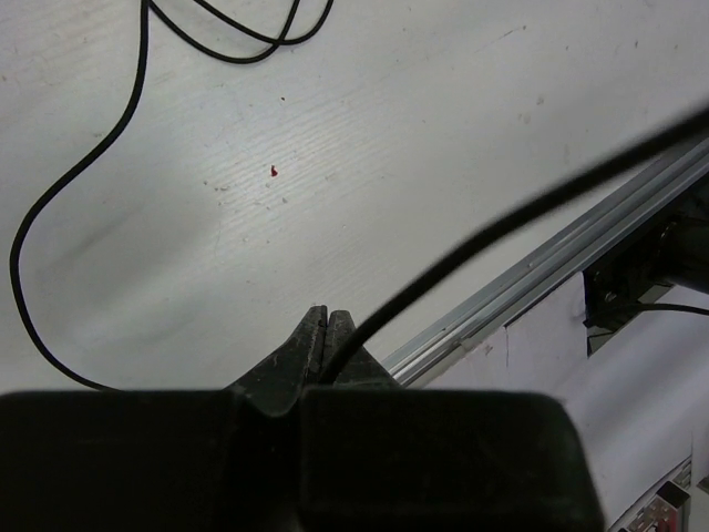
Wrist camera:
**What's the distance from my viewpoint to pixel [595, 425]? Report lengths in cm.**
The camera is 49.2 cm from pixel [595, 425].

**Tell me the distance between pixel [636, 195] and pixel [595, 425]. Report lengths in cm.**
Estimated: 26.6 cm.

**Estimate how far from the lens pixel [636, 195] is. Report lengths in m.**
0.389 m, roughly.

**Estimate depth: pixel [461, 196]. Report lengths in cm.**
The depth is 28.5 cm.

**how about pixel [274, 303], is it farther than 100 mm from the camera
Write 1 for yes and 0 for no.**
1

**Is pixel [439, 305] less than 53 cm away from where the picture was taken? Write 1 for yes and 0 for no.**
1

